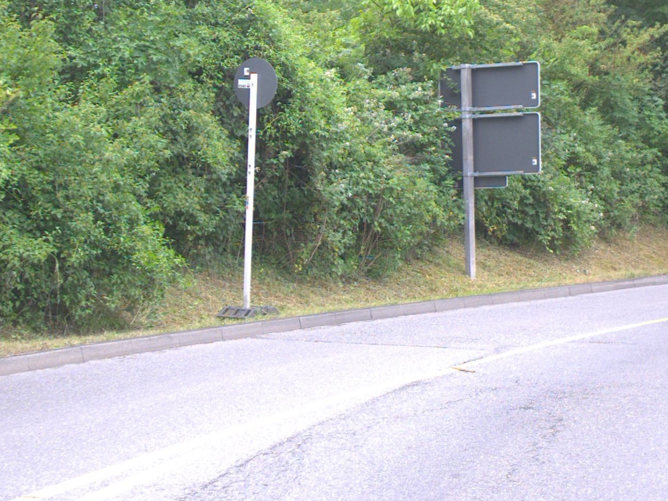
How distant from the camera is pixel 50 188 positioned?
1833cm

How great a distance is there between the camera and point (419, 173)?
88.2 ft

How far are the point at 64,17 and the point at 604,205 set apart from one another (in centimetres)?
1536

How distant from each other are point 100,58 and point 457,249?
11.3 meters

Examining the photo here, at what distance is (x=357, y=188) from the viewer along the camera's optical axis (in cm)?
2463

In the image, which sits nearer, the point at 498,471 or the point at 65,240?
the point at 498,471

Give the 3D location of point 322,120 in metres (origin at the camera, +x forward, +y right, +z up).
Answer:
(23.86, -0.15, 1.73)

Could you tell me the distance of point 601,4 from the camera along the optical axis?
1609 inches

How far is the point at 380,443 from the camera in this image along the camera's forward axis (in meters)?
11.5

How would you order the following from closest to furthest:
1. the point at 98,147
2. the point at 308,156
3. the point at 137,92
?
the point at 98,147 → the point at 137,92 → the point at 308,156

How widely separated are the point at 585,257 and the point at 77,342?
18.9 m

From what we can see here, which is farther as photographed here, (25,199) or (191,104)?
(191,104)

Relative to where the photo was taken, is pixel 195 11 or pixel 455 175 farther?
pixel 455 175

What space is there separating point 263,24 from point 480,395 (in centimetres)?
1001

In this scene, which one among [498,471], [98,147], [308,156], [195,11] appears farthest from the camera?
[308,156]

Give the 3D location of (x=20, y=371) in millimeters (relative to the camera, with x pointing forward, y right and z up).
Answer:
(14719, -2598, -997)

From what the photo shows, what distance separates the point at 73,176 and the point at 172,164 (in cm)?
191

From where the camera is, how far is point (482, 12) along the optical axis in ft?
100

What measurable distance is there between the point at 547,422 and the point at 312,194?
1270cm

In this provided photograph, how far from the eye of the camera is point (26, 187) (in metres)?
18.3

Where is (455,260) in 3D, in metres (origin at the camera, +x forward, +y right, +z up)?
(29.84, 2.03, -0.17)

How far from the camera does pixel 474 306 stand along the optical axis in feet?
82.3

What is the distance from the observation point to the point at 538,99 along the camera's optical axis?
97.2ft
